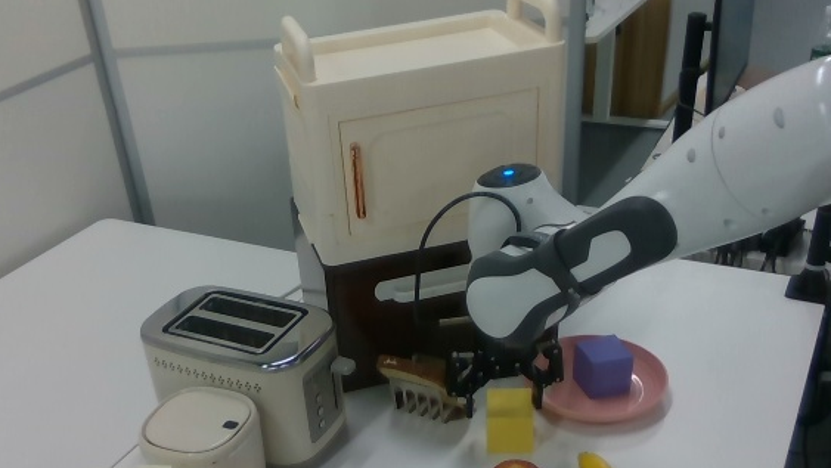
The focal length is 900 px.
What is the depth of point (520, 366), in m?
1.12
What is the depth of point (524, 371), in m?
1.12
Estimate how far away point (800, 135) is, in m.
0.65
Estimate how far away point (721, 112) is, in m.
0.72
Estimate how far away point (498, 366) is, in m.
1.11
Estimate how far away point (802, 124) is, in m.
0.65
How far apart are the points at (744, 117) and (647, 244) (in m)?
0.12
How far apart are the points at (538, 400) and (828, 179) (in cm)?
55.8
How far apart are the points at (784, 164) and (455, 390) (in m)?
0.55
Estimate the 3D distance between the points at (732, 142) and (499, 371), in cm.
47.9
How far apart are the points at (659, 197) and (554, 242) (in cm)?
10.8
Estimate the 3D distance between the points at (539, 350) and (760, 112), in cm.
49.2
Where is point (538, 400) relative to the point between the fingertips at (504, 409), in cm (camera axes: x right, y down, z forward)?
4.2, -1.3, -1.4
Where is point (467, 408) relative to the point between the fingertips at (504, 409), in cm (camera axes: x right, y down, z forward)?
-5.1, -0.3, -1.7
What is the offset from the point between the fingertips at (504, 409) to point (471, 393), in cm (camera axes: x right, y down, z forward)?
-4.8, -2.4, -3.9
